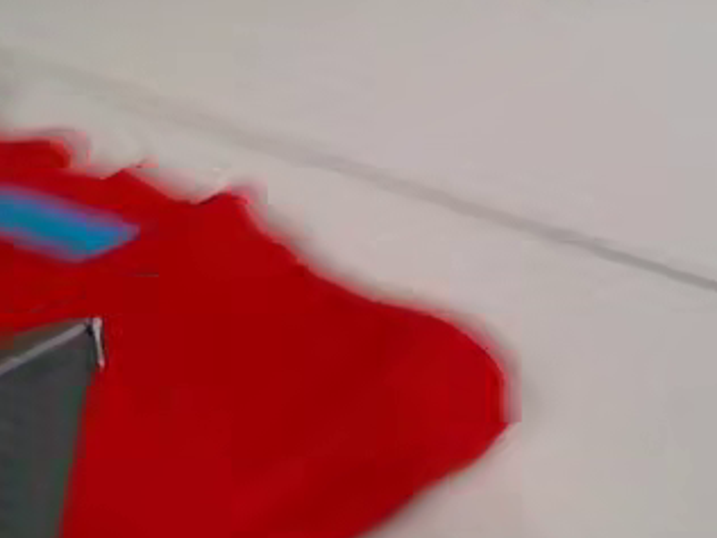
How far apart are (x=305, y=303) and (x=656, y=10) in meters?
0.20

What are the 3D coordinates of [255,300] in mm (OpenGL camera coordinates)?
(-23, -7, -200)

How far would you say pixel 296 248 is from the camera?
229 mm

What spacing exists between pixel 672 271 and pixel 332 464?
10.3cm

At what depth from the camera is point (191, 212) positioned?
222 millimetres

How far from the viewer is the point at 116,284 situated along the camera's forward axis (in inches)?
7.77

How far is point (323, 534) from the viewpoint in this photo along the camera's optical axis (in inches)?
6.57

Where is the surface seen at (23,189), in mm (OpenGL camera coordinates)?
(-87, 21, -232)

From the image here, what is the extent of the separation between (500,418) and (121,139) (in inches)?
5.77

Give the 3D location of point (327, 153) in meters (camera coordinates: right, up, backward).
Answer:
(-0.009, 0.033, -0.258)

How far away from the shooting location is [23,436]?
79mm

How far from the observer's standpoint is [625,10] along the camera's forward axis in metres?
0.32

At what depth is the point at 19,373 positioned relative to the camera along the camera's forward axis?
3.12 inches

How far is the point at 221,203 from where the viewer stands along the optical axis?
22.3 centimetres

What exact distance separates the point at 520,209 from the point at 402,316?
62 millimetres

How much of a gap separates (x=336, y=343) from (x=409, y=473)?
0.107 ft

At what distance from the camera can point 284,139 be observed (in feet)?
0.86

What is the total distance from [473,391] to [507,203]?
73 millimetres
